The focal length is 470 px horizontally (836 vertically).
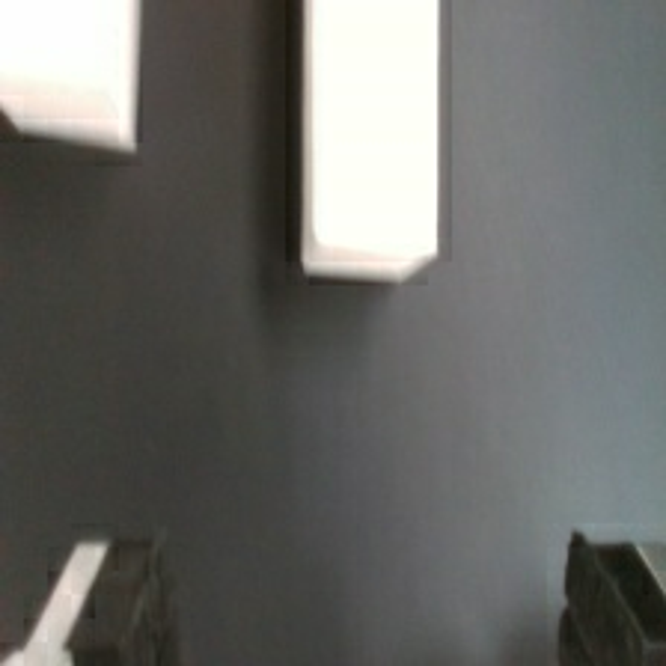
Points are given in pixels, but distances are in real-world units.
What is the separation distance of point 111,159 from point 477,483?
0.12 m

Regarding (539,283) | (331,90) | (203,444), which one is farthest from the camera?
(539,283)

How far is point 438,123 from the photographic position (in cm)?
15.0

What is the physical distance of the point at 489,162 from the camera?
0.501 feet

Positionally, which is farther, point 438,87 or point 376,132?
point 438,87

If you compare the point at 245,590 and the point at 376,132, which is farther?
the point at 245,590

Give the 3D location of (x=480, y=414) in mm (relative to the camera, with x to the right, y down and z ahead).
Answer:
(45, 15, 149)

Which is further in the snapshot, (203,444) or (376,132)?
(203,444)

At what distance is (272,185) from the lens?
0.14m

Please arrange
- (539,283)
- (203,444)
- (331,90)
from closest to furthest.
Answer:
1. (331,90)
2. (203,444)
3. (539,283)

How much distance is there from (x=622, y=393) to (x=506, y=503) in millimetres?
47

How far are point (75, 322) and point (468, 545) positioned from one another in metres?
0.12

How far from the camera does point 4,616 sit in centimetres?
12.3

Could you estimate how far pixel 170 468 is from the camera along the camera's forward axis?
13.2cm

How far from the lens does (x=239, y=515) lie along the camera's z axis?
0.13 meters

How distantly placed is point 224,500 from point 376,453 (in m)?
0.04

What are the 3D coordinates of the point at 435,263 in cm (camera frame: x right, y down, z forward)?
(3.1, -1.2, 14.8)

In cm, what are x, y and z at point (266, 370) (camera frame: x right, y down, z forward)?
(-2.1, 0.7, 13.8)

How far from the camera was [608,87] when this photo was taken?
16.1cm

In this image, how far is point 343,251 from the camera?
0.382 ft

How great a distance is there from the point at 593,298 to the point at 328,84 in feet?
0.34

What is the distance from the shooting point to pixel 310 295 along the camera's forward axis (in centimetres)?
14.1

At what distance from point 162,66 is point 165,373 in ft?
0.16
